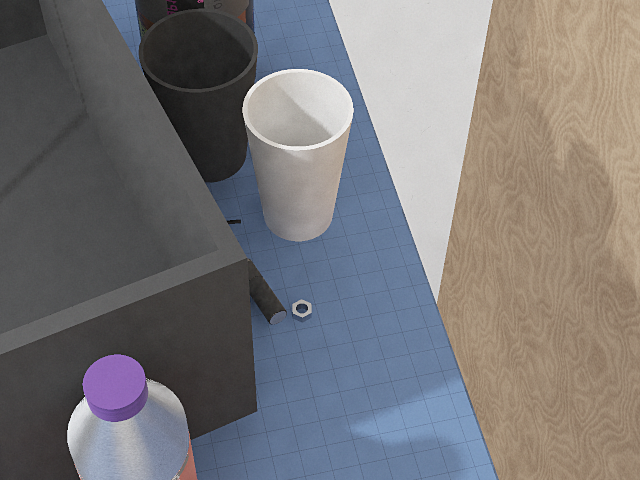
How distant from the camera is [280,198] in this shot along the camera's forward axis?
2.431ft

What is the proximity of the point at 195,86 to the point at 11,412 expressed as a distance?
1.061 feet

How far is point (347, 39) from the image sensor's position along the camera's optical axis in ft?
6.678

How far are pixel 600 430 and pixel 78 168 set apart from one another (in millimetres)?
568

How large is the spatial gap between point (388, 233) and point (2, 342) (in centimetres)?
33.2

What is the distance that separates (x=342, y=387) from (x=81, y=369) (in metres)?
0.201

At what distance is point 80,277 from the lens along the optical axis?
0.760 m

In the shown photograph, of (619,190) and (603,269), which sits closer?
(619,190)

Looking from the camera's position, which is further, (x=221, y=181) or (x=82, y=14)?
(x=221, y=181)

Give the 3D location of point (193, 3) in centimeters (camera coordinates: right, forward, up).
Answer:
(-8.9, 76.8, 16.6)

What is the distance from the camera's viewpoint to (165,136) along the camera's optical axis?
24.26 inches

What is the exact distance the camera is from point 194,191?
593mm

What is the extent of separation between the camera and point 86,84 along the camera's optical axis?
0.799 meters

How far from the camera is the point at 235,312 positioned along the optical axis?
602 millimetres

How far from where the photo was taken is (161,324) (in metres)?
0.577

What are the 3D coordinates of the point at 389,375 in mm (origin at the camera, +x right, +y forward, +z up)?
(46, 722, -89)

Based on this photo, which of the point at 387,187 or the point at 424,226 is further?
the point at 424,226
